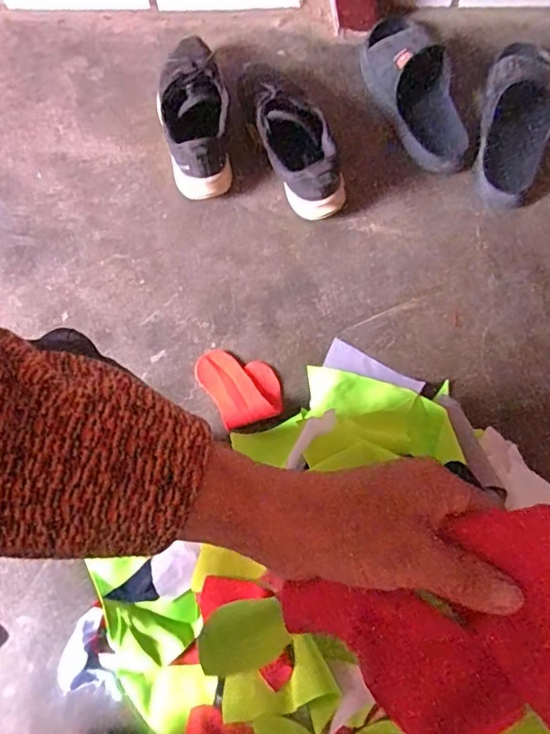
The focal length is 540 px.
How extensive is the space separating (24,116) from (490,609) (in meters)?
0.94

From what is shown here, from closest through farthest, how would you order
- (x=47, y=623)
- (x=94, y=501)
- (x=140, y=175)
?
(x=94, y=501), (x=47, y=623), (x=140, y=175)

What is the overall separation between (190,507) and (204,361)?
0.53 m

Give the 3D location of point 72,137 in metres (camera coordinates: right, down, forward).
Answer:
(-0.316, -0.357, 0.858)

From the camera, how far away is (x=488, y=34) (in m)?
0.92

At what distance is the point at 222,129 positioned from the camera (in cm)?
76.5

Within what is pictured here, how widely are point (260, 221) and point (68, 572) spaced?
0.55m

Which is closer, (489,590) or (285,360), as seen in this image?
(489,590)

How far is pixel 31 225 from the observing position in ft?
2.69

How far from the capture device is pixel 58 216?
0.82 meters

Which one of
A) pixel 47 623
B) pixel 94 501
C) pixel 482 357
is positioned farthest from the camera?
pixel 482 357

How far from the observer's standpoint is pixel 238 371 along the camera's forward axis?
2.455ft

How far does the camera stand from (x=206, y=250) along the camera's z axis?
80.5cm

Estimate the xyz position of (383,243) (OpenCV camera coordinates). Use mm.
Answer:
(162, -183, 809)

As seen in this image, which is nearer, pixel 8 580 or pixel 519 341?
pixel 8 580

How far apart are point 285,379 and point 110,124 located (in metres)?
0.50

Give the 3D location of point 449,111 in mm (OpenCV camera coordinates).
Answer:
(262, -382, 821)

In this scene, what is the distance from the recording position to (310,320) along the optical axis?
77.9 cm

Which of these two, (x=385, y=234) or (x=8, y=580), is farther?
(x=385, y=234)

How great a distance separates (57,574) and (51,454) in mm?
551

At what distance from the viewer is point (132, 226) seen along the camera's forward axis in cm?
81.6

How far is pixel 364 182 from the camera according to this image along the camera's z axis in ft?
2.71

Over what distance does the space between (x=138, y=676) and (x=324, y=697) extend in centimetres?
26.6
